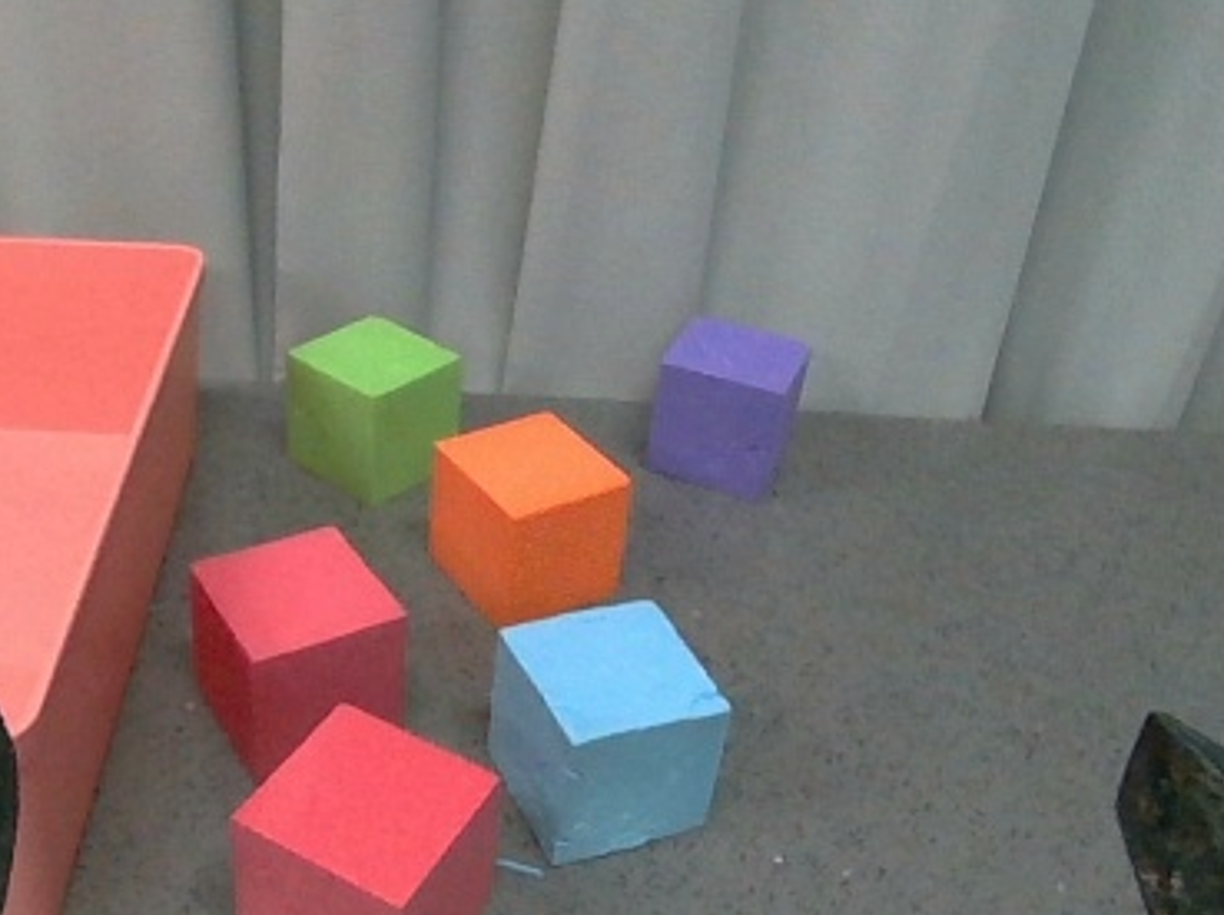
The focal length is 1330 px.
Q1. Ignore everything else; how wide is the light-blue foam cube seen at [612, 717]?
A1. 8.5 centimeters

Q2. How far do you reckon the orange foam cube seen at [529, 508] is from the light-blue foam cube seen at [612, 717]?
A2. 12.3 centimeters

Q3. checking depth order, the light-blue foam cube seen at [612, 717] or the orange foam cube seen at [529, 508] nearer the camera?
A3. The light-blue foam cube

